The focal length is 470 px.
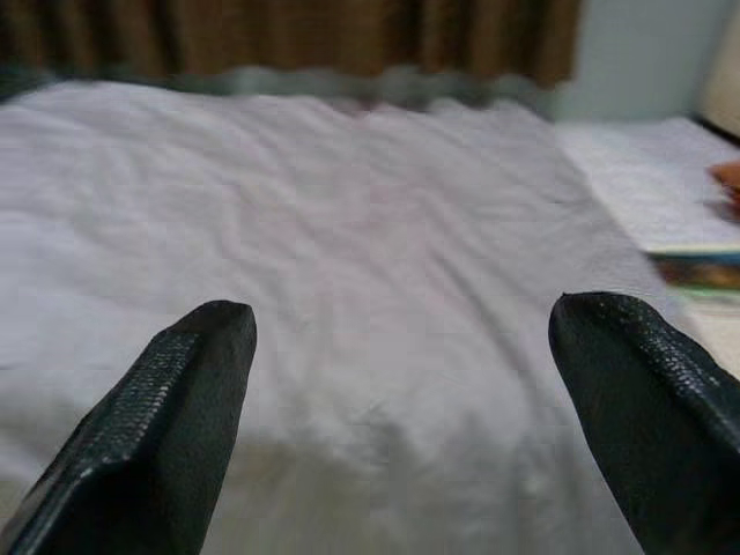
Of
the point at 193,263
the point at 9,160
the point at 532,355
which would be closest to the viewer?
the point at 532,355

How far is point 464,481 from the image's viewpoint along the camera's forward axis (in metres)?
0.45

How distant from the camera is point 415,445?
403 millimetres

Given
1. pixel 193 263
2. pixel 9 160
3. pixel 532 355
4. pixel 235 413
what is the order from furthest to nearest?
pixel 9 160 → pixel 193 263 → pixel 532 355 → pixel 235 413

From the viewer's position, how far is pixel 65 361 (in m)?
0.46

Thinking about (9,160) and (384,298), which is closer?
(384,298)

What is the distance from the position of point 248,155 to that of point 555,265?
0.60 metres

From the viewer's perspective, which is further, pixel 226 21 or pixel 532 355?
pixel 226 21

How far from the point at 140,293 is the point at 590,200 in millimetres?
679

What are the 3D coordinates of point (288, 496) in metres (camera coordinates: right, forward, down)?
(-0.070, 0.388, 0.182)

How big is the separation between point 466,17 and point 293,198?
0.60 metres

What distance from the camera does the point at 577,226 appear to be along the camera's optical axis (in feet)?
2.24

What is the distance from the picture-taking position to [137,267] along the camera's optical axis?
58.9 centimetres

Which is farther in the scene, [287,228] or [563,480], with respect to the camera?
[287,228]

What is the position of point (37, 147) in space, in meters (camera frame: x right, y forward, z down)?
(-0.642, 0.893, -0.247)

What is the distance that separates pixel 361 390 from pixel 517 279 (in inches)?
10.18

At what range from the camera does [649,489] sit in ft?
0.23

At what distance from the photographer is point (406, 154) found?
3.025ft

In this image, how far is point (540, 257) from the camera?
60.7 centimetres

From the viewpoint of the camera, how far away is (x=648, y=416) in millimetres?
69

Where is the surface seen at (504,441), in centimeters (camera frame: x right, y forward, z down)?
(12.0, 43.0, 15.1)

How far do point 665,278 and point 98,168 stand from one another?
92.2 cm

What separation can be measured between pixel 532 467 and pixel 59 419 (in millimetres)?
450
